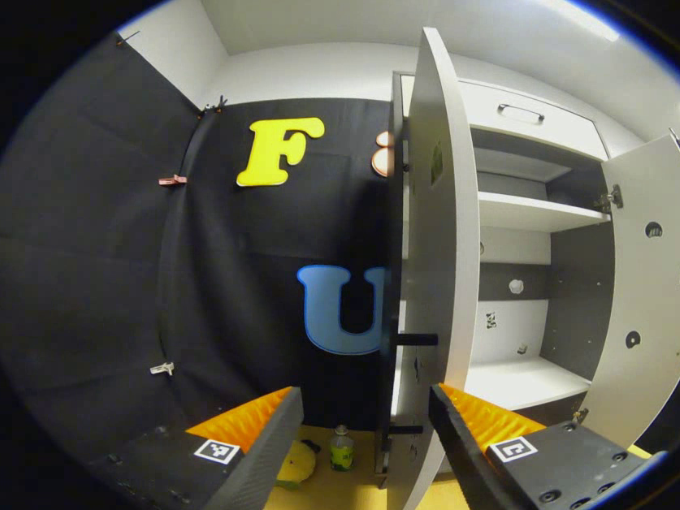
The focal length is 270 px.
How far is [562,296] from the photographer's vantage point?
43.2 cm

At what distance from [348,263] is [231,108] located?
0.866 metres

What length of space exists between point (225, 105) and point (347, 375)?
4.157 feet

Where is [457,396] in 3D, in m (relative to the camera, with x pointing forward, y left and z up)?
(0.109, -0.062, -0.086)

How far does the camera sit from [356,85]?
83.6cm

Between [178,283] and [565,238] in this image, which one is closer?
[565,238]

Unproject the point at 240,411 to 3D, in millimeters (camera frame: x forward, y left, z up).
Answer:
(99, 51, -85)

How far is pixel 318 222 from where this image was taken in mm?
777

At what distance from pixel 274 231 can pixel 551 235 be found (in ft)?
2.605

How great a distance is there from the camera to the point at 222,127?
32.69 inches

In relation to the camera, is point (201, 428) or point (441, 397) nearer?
point (201, 428)

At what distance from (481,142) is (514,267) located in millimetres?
346

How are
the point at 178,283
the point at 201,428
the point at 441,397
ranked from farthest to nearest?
the point at 178,283, the point at 441,397, the point at 201,428

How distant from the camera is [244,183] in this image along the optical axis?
2.617ft

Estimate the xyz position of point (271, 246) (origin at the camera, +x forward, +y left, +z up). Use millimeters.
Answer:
(774, 209, 31)

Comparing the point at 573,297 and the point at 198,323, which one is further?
the point at 198,323

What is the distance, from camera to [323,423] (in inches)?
27.85

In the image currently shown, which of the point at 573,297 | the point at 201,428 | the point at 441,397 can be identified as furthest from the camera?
the point at 573,297

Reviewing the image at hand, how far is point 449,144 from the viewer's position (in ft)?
0.494

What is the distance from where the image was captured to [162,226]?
2.377ft

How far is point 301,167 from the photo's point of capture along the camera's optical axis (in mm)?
800

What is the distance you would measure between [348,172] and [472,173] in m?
0.694

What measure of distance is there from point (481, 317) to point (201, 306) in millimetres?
819
